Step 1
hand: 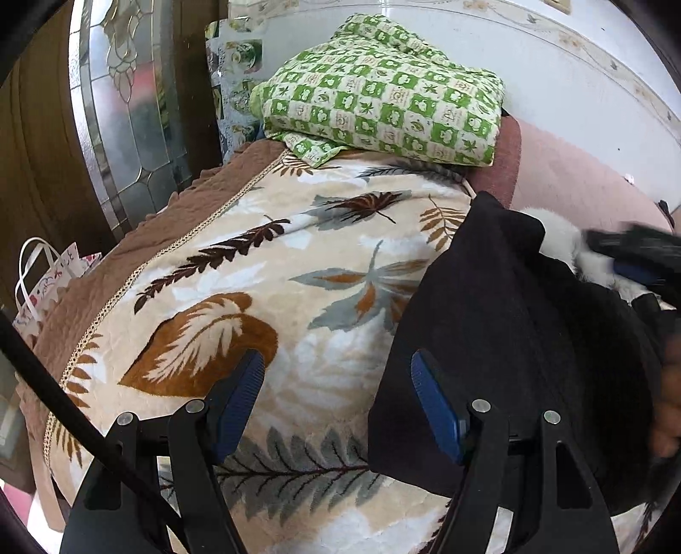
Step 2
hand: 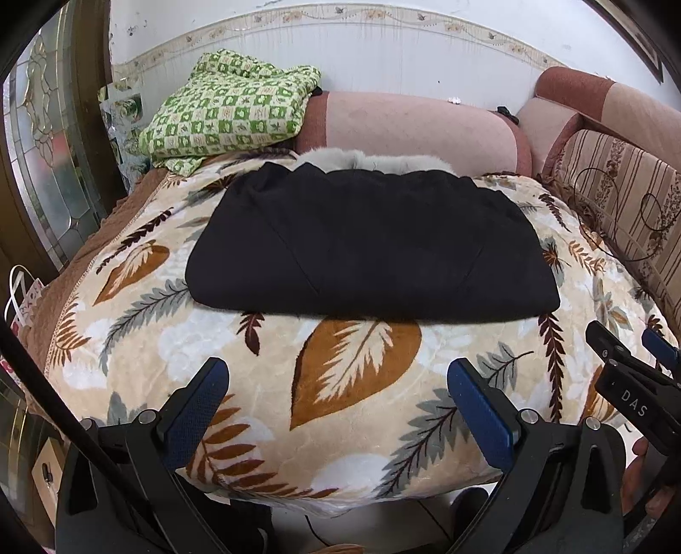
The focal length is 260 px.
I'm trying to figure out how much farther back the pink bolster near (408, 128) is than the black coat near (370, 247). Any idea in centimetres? 37.8 cm
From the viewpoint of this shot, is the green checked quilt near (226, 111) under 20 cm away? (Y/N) N
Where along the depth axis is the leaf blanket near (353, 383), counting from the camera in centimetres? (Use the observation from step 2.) 23.3 cm
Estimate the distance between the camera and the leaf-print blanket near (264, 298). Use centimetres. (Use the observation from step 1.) 24.0 cm
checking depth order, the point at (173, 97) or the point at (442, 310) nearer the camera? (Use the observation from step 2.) the point at (442, 310)
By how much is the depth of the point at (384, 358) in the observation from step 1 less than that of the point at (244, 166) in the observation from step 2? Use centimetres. 39.5 cm
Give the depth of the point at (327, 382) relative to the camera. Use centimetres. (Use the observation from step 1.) 19.8 cm
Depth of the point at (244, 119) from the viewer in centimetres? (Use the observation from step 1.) 67.0 cm
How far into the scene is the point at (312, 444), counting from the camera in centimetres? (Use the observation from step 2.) 19.9 cm
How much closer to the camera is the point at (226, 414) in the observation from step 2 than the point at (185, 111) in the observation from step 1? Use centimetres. 38.9 cm
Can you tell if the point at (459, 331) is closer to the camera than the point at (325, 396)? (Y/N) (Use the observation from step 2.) N
